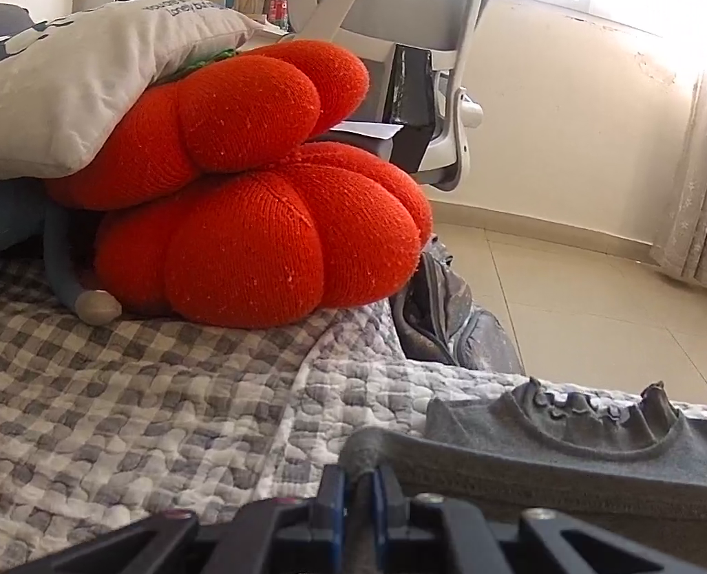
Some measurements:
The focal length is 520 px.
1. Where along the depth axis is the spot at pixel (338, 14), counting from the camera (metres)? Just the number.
0.824
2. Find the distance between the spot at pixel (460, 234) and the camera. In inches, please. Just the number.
82.5
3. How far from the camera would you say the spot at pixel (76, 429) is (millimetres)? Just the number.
305
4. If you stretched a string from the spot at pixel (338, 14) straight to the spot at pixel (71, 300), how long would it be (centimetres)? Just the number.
67.6
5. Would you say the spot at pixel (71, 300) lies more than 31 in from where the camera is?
No.
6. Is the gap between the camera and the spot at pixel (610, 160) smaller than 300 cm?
Yes.
